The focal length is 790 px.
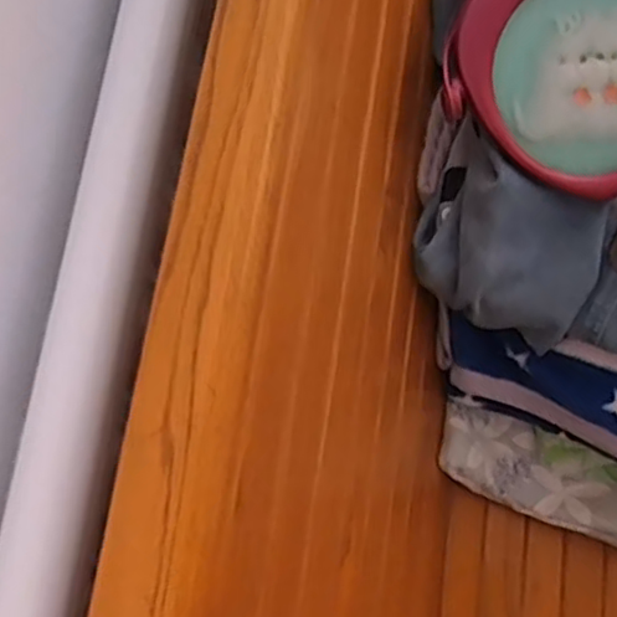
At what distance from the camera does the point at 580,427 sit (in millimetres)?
675

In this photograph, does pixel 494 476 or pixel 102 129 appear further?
pixel 494 476

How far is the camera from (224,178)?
400 millimetres

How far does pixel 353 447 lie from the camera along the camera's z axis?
1.727 feet

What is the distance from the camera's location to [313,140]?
0.451 meters

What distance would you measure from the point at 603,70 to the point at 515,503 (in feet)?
1.372

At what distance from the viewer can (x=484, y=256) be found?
0.601m

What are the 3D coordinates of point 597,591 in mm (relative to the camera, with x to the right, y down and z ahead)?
(298, 293, 779)

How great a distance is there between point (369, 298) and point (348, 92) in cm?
14.0

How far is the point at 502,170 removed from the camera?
1.898ft

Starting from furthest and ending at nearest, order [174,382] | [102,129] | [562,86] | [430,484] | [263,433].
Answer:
1. [430,484]
2. [562,86]
3. [102,129]
4. [263,433]
5. [174,382]

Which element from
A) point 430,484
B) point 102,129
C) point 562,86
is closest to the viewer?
point 102,129

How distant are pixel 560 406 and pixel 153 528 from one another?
0.425 metres

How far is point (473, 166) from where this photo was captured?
0.610m

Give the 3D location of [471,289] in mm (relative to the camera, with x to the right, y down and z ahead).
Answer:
(130, -15, 615)

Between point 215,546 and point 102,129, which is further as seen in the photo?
point 102,129

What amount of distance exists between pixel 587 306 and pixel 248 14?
0.343 meters

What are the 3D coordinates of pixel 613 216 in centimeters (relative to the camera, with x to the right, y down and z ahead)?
(23.8, -7.2, 58.9)

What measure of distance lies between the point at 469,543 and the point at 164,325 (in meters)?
0.510

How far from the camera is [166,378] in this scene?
37.7 centimetres

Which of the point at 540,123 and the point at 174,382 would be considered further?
the point at 540,123

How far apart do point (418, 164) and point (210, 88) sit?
0.262m

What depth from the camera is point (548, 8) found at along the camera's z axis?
1.819 ft
